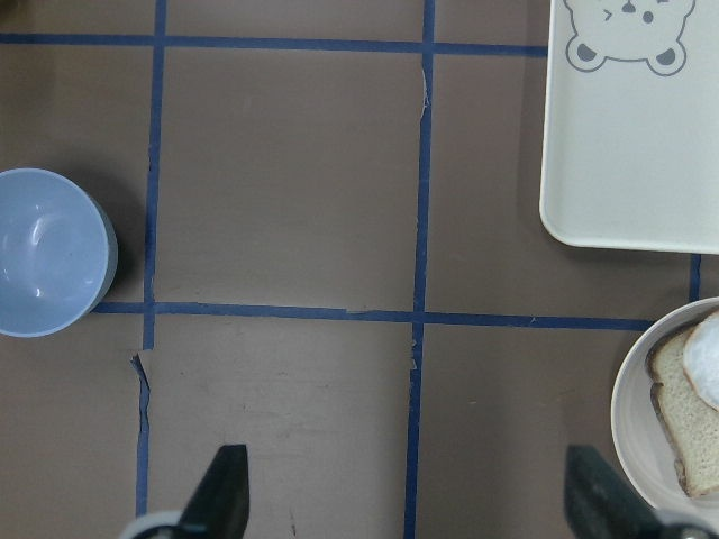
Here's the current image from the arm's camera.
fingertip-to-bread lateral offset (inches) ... right 10.5
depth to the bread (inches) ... 17.4
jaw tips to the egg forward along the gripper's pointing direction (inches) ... 10.7
